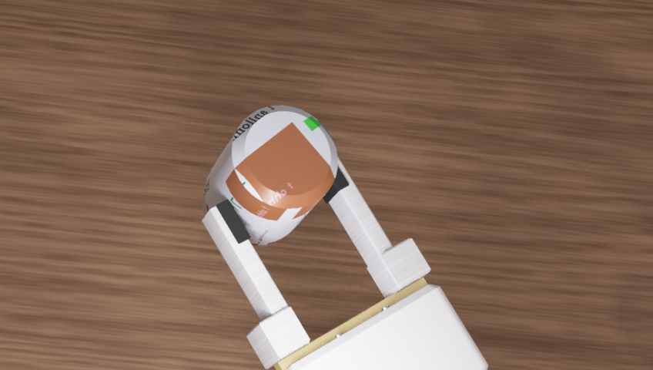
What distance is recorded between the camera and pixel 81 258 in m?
1.009

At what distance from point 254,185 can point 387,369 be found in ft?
0.427

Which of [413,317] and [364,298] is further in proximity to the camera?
[364,298]

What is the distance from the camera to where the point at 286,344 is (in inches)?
30.47

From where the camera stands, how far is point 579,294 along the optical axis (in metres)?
1.054

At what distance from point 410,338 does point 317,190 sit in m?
0.103

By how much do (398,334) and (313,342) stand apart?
0.049m

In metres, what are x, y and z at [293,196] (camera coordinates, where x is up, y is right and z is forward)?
(-0.007, -0.018, 0.768)

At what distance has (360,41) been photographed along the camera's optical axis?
1.117 m

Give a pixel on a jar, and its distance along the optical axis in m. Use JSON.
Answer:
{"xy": [273, 172], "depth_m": 0.769}

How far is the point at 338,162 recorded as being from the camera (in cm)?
82.4

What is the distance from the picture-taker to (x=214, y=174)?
32.03 inches

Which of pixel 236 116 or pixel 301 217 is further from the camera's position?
pixel 236 116

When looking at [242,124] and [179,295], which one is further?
[179,295]

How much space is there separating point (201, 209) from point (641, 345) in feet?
1.148

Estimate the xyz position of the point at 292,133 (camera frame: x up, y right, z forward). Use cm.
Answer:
(2.9, -1.9, 78.0)

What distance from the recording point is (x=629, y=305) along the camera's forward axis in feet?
3.464

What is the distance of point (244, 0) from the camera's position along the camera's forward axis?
3.663 feet
